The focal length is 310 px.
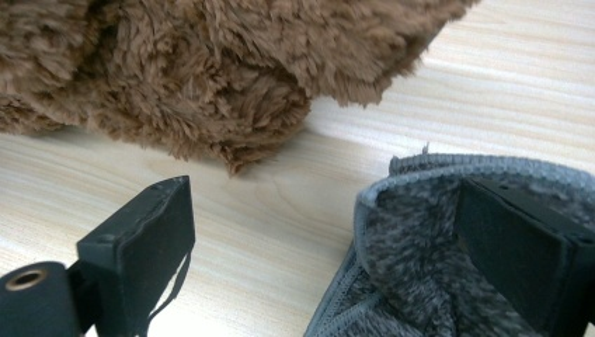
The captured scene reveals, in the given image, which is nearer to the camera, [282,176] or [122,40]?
[122,40]

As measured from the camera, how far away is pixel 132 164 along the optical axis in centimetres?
21.1

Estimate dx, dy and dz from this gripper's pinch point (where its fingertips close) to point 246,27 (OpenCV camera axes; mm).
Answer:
(-28, -59, 2)

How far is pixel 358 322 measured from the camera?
13.8cm

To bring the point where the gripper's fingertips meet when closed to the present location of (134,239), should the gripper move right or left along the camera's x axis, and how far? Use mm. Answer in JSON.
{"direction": "left", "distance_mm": 43}

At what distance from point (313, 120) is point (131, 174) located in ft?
0.429

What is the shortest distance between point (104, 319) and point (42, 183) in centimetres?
20.7

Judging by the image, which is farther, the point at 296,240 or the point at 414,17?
the point at 296,240

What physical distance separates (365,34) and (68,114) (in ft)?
0.526

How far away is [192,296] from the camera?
173 mm

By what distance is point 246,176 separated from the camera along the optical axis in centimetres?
20.0

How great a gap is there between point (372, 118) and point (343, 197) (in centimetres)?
6.0

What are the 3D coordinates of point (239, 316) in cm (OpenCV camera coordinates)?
(-3.2, 8.1, 16.7)

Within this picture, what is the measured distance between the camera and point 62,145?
0.736 ft

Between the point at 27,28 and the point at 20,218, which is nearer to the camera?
the point at 27,28

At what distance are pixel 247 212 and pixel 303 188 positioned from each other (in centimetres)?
3.8

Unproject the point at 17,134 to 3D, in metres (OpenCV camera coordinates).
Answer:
(-0.205, -0.025, 0.222)

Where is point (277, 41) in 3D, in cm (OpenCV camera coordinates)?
(-0.7, -4.7, 11.3)

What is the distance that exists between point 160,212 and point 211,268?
4.60 inches

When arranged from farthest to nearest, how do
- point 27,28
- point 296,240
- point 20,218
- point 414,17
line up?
1. point 20,218
2. point 296,240
3. point 27,28
4. point 414,17

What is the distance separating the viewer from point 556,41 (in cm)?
21.7

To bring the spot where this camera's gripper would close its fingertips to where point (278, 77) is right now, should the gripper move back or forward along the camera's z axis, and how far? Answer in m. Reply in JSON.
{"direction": "forward", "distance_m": 0.030}

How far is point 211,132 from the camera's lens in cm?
16.5

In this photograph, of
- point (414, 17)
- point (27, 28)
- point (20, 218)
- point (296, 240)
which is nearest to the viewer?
point (414, 17)

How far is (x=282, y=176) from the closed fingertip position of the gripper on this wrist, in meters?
0.087

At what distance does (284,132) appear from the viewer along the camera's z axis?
16.9cm

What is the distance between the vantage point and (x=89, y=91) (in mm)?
155
